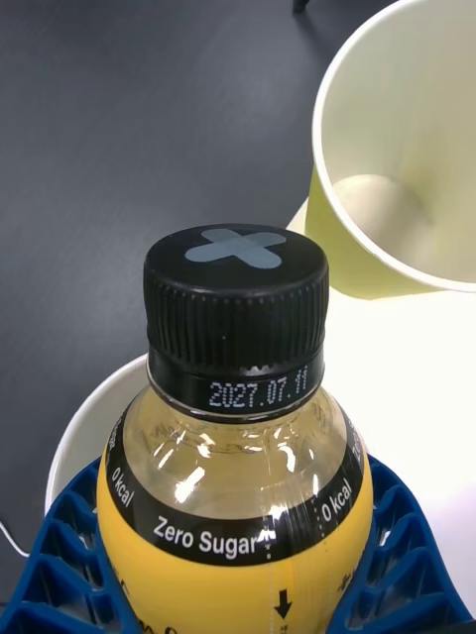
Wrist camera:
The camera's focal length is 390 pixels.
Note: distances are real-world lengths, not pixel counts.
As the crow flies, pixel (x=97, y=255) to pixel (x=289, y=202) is 0.64 m.
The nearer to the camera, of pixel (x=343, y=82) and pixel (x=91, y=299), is pixel (x=343, y=82).
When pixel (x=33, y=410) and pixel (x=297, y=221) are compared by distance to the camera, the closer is pixel (x=297, y=221).
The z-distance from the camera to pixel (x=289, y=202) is 1.25 m.
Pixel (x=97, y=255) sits 1.25 m from the camera.
